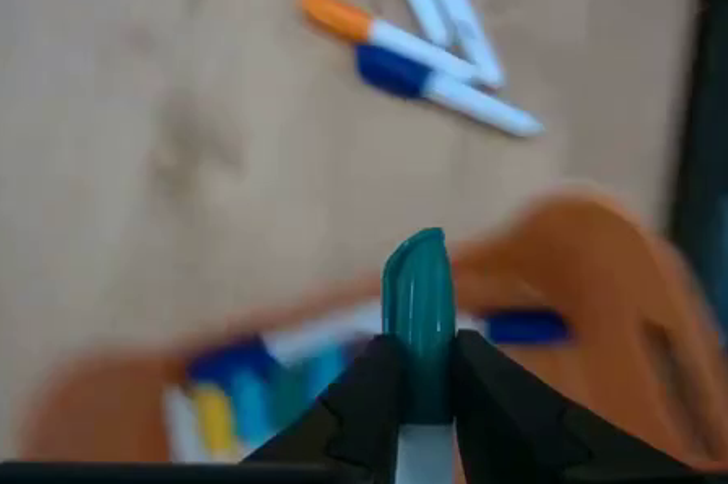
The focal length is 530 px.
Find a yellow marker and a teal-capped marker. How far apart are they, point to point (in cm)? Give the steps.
Yellow marker: at (212, 400), depth ~ 23.3 cm
Teal-capped marker: at (416, 270), depth ~ 10.4 cm
Gap in the image plane ~ 9.7 cm
Depth gap = 23.3 - 10.4 = 12.9 cm
Total distance = sqrt(gap in the image plane**2 + depth gap**2) = sqrt(9.7**2 + 12.9**2) = 16.1 cm
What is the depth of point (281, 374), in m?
0.232
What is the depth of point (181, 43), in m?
0.259
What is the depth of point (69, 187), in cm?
25.4
